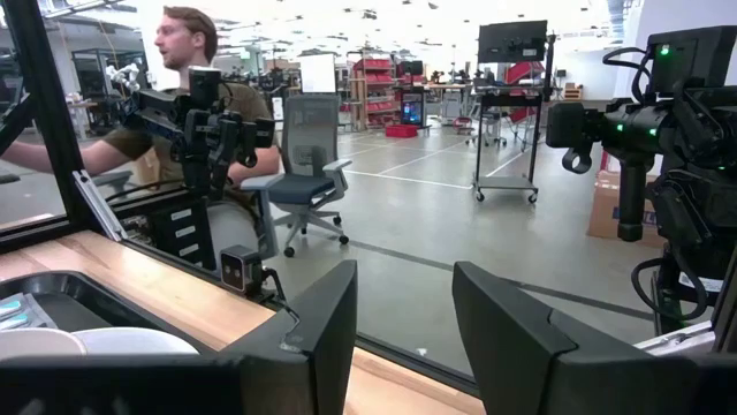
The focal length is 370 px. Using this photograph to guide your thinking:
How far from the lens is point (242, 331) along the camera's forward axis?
0.39 meters

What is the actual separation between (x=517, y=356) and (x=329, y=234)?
2533 mm

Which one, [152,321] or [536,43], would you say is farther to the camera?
[536,43]

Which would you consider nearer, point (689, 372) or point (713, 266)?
point (689, 372)

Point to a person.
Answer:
(184, 80)

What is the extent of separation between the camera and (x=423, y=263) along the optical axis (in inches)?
87.17

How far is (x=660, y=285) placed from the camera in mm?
383

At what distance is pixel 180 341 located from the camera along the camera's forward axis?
0.34 meters

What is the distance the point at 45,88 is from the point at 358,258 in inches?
70.27

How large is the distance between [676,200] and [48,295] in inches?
28.03

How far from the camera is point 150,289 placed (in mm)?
476

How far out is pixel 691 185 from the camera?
0.35 meters

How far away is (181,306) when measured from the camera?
17.38 inches

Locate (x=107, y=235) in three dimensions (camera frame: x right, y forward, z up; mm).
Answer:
(-457, 639, -42)

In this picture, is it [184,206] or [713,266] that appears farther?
[184,206]

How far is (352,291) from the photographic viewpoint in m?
0.09

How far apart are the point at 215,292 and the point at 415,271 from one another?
172.6 centimetres

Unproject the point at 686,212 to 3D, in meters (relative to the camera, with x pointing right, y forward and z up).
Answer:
(0.301, 0.352, -0.001)
